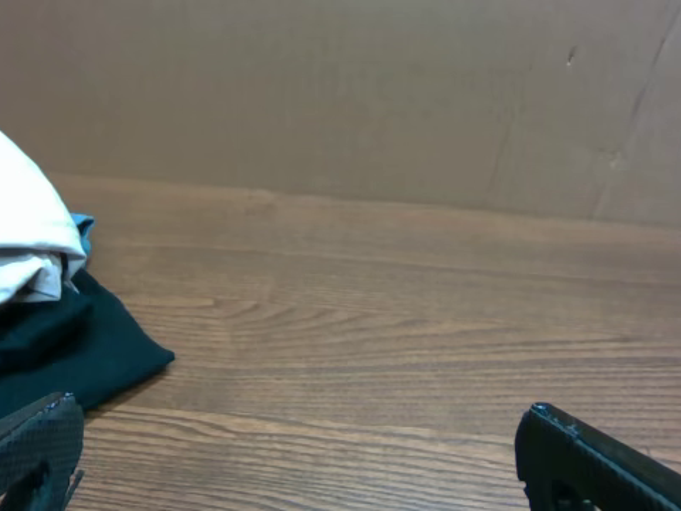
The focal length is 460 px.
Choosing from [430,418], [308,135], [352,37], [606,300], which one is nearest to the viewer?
[430,418]

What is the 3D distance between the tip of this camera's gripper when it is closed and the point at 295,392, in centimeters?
23.1

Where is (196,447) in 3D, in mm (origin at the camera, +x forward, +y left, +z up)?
(268, 86, -115)

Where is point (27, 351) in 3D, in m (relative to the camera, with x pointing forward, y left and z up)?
(0.250, 0.180, -0.055)

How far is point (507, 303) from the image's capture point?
0.45 metres

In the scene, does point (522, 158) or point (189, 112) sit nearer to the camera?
point (189, 112)

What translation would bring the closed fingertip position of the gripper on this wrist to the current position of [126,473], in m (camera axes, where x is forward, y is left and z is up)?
(0.153, 0.111, -0.088)

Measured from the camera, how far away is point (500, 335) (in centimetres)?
40.2

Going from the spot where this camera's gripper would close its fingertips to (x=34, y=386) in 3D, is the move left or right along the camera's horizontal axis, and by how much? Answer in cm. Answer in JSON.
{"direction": "left", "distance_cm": 16.7}

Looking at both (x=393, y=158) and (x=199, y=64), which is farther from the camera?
(x=393, y=158)

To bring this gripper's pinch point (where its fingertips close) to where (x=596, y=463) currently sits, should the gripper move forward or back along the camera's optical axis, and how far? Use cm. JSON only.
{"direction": "back", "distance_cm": 2.0}

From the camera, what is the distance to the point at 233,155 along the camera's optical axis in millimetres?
590

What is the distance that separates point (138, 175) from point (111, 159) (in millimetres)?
39

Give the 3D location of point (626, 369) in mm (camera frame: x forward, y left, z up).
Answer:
(383, -227, -91)

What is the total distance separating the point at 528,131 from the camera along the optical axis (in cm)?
59.3

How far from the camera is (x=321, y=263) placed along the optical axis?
46.9cm

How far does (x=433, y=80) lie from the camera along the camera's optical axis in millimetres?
558

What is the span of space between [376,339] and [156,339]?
173 millimetres

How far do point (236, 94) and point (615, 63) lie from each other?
44.7 centimetres

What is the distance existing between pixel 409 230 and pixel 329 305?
0.19 meters

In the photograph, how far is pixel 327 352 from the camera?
1.164 feet

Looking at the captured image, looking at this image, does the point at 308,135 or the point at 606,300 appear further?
the point at 308,135

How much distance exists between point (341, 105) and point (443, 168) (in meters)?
0.16

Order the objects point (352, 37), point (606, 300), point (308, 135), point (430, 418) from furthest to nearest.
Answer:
1. point (308, 135)
2. point (352, 37)
3. point (606, 300)
4. point (430, 418)

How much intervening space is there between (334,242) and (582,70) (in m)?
0.36

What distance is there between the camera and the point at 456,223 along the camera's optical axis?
23.12 inches

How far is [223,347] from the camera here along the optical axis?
13.61 inches
